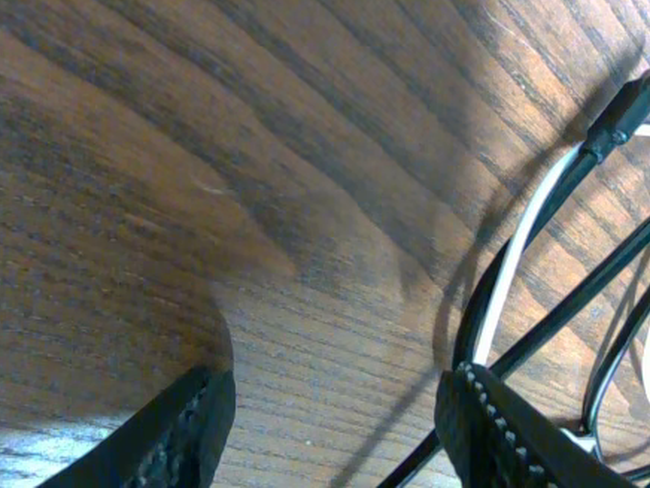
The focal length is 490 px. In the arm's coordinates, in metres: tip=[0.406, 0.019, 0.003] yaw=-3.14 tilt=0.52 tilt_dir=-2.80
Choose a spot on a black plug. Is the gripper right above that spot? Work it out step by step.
Black plug: pixel (634, 102)
Spot straight below the gripper: (304, 357)
Error right in the picture ≈ 0.084 m
Error up in the picture ≈ 0.055 m
Picture right, in the arm's axes = (cos(yaw), sin(yaw)) = (cos(-3.14), sin(-3.14)) = (-1.000, -0.002)
Picture up, in the arm's axes = (-sin(yaw), cos(yaw)) = (0.002, -1.000)
Move = error right * picture right + error up * picture up = 0.084 * (-1.000, -0.002) + 0.055 * (0.002, -1.000) = (-0.084, -0.055) m
Goal = tip + move = (0.406, 0.019) + (-0.084, -0.055) = (0.322, -0.036) m
Distance to move = sqrt((-0.084)^2 + (-0.055)^2) = 0.100 m
Lined up (within 0.02 m)? 0.100 >= 0.02, so no
